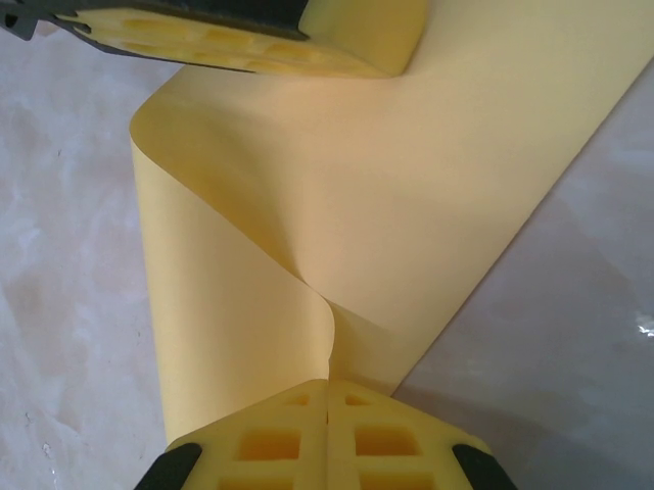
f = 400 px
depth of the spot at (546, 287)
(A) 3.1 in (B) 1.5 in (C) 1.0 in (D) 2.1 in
A
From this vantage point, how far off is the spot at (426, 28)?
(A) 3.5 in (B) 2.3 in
A
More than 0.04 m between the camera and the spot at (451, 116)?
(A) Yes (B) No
A
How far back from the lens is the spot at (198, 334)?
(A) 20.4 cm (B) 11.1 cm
B
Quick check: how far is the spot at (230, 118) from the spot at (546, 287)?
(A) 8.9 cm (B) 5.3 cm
A
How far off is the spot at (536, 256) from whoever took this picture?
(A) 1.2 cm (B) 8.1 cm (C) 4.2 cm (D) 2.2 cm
B
